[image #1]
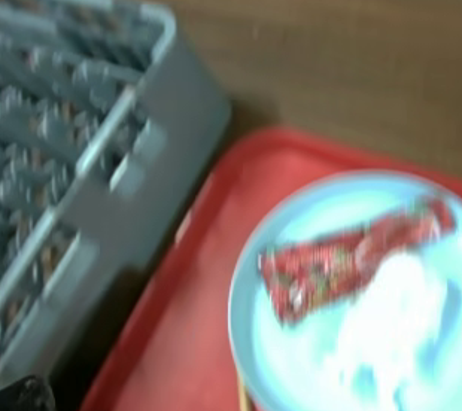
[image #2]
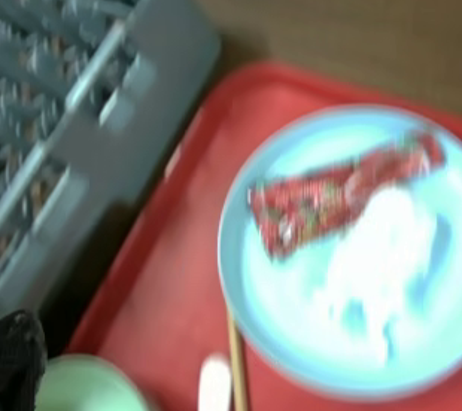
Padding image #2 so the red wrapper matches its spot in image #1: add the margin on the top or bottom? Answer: top
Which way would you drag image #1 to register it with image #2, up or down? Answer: up
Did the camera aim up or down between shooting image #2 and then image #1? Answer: up
